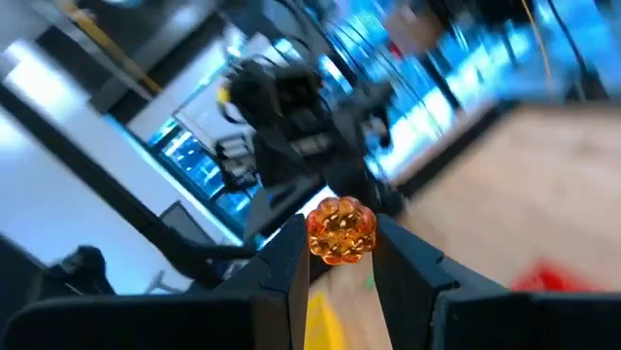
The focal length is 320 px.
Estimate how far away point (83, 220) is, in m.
2.727
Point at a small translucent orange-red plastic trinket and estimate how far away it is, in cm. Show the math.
Pixel: (342, 223)
Edges: (339, 199), (343, 263)
Size in pixels = √((343 - 339)² + (263 - 199)²) = 64 px
Physical size ≈ 2.1 cm
Distance from the camera = focal length · physical size / size in pixels = 320 · 2.1 / 64 = 10.5 cm
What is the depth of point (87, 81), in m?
3.000
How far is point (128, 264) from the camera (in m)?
2.803
